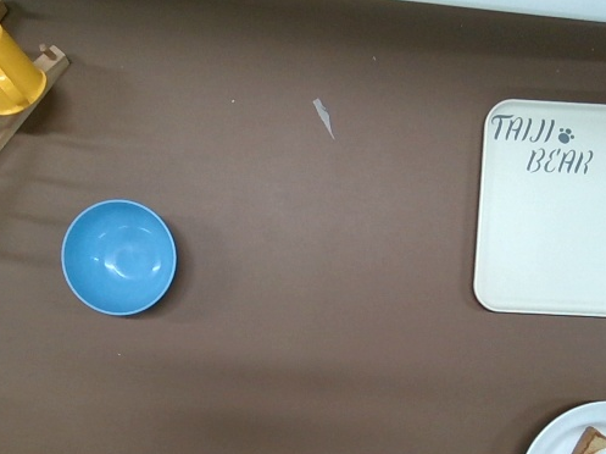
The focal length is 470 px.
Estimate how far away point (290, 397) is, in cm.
60.9
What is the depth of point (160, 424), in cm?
61.1
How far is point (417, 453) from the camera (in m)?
0.61
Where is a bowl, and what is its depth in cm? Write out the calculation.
Position in the image: (117, 244)
Opposite edges: (93, 205), (144, 309)
Apparent size = sqrt((144 - 93)**2 + (309 - 205)**2) = 116 px
True size ~ 13.5 cm
Depth = focal length * true size / apparent size = 470 * 13.5 / 116 = 54.7 cm
